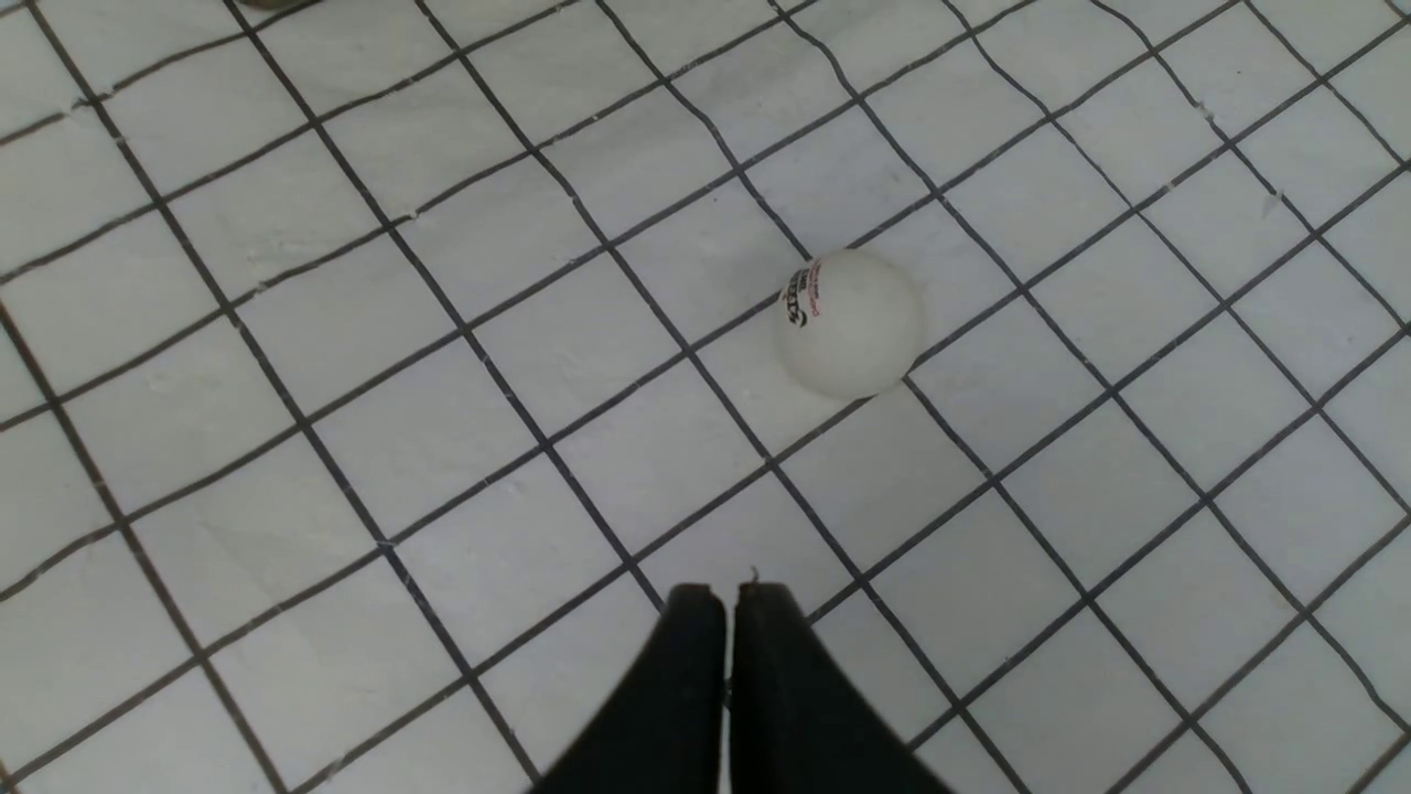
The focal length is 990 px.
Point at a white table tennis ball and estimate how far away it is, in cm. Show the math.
Pixel: (850, 323)
Edge pixels: (777, 337), (922, 312)
Size in pixels = sqrt((922 - 777)^2 + (337 - 312)^2) = 147 px
Actual size: about 3.8 cm
Distance from the camera = focal length * actual size / size in pixels = 990 * 3.8 / 147 = 25.6 cm
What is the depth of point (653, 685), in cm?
9.0
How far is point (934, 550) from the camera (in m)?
0.271
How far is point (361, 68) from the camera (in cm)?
30.1
